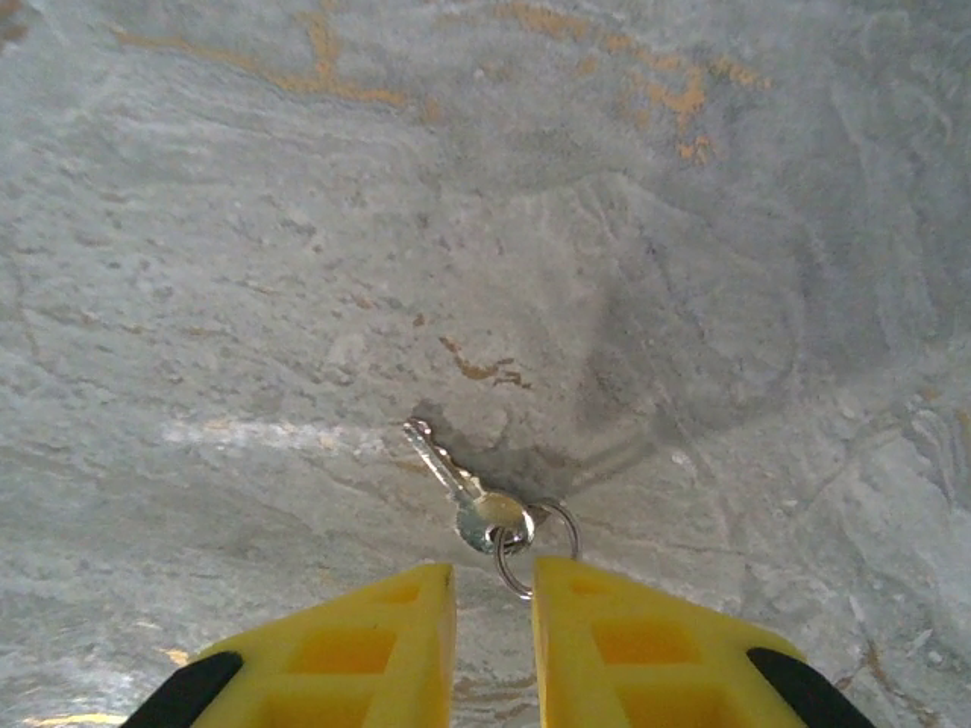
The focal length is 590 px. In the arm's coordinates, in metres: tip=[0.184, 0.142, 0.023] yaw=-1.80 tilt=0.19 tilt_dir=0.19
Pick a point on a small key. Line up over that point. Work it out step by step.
Small key: pixel (487, 508)
Going straight down, the gripper lands at: (499, 550)
Error right in the image ≈ -0.002 m
Error up in the image ≈ 0.008 m
Image right, in the arm's axes = (cos(yaw), sin(yaw)) = (cos(-1.80), sin(-1.80)) = (-0.227, -0.974)
Image up, in the arm's axes = (-sin(yaw), cos(yaw)) = (0.974, -0.227)
Move = error right * image right + error up * image up = -0.002 * (-0.227, -0.974) + 0.008 * (0.974, -0.227) = (0.008, 0.000) m
New position = tip + move = (0.184, 0.142) + (0.008, 0.000) = (0.192, 0.142) m
Length of the move = sqrt(0.008^2 + 0.000^2) = 0.008 m
Lined up already (within 0.02 m)? 0.008 < 0.02, so yes
